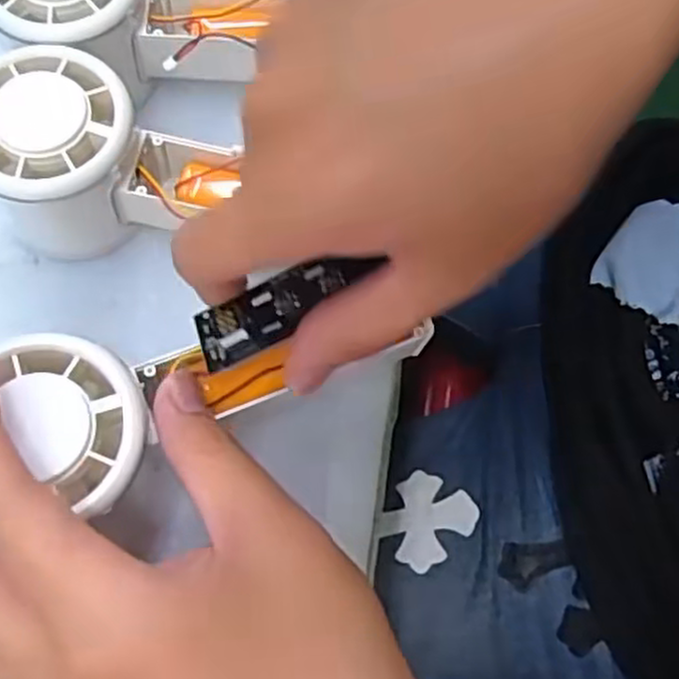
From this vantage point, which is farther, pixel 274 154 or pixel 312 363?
pixel 312 363

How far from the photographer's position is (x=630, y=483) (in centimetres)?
40.4

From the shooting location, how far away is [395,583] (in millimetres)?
405

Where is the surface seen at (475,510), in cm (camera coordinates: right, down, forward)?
(7.4, 9.3, 41.5)

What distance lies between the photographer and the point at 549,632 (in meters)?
0.393

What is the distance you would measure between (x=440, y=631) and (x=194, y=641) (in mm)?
254

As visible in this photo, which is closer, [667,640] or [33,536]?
[33,536]

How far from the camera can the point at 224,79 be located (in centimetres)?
29.5

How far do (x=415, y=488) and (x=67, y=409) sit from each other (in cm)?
25.9

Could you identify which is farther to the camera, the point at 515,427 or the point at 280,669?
the point at 515,427

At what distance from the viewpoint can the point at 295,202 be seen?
0.538 feet

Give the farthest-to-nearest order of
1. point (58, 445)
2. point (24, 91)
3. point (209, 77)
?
point (209, 77) → point (24, 91) → point (58, 445)

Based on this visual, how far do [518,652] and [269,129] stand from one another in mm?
322

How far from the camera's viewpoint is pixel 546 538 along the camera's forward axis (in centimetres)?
40.4

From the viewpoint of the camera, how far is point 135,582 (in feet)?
0.562

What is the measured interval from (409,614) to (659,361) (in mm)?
184

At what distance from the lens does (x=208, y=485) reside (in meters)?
0.202

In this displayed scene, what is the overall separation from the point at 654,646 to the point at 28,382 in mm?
337

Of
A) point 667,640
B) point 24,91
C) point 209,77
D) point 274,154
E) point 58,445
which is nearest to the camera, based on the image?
point 274,154

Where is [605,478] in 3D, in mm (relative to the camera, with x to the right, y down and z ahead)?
(142, 74, 411)

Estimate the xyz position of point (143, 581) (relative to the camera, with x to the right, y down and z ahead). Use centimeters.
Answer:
(-4.5, 5.5, 17.2)

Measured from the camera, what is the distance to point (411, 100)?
0.164m

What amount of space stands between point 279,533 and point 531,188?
0.352ft
